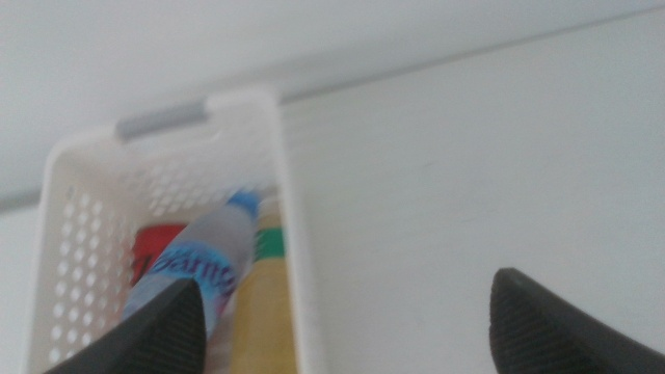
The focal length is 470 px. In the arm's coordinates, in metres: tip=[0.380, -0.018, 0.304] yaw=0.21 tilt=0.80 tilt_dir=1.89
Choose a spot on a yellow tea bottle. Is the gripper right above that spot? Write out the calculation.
Yellow tea bottle: pixel (264, 311)
Where the gripper would land: (385, 371)
Offset right in the image ≈ -0.086 m
Offset up in the image ≈ 0.042 m
Image right, in the arm's axes = (cos(yaw), sin(yaw)) = (cos(0.21), sin(0.21)) = (0.978, 0.208)
Image up, in the arm's axes = (-sin(yaw), cos(yaw)) = (-0.208, 0.978)
Move = offset right × image right + offset up × image up = -0.086 × (0.978, 0.208) + 0.042 × (-0.208, 0.978) = (-0.093, 0.023) m
Target = tip + move = (0.380, -0.018) + (-0.093, 0.023) = (0.287, 0.005) m
Length of the move = √((-0.093)² + 0.023²) = 0.096 m
Lined up (within 0.02 m)? 0.096 ≥ 0.02, so no
